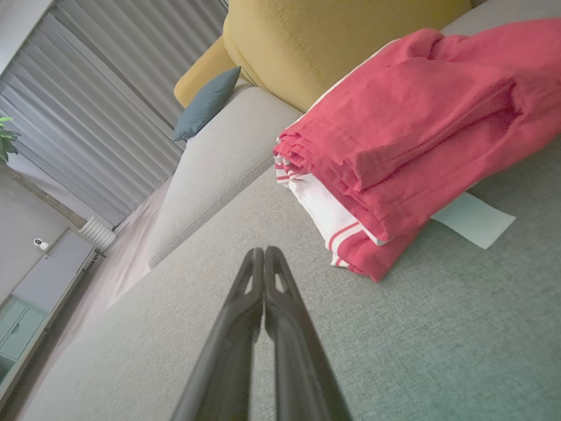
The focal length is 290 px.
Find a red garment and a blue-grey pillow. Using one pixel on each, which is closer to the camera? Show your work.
Red garment: pixel (459, 101), depth ≈ 14.9 cm
Blue-grey pillow: pixel (207, 104), depth ≈ 163.3 cm
Comparison: 14.9 < 163.3
Closer: red garment
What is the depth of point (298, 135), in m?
0.213
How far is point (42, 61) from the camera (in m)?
3.114
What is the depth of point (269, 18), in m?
0.486
